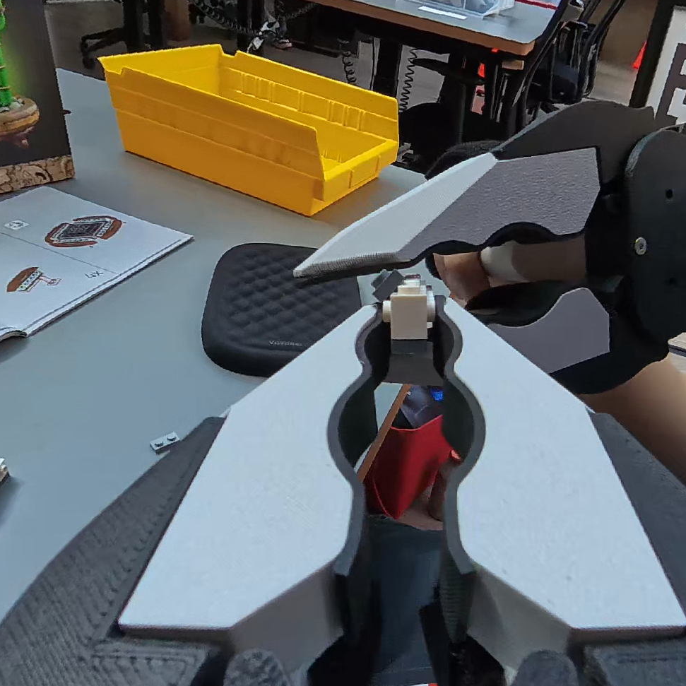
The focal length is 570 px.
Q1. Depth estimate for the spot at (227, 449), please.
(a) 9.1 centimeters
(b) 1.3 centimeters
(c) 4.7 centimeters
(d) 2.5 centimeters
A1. (a)

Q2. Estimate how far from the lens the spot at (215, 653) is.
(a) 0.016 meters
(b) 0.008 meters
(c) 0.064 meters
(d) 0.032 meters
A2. (c)

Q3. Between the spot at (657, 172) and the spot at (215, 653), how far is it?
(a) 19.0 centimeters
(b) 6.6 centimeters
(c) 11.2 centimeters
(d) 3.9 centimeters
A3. (a)

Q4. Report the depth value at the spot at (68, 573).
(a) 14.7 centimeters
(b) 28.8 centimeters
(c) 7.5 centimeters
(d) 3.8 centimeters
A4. (c)

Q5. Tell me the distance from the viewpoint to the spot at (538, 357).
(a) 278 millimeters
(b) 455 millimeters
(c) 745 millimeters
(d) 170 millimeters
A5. (d)

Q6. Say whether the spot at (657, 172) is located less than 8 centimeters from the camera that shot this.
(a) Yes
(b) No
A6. (b)

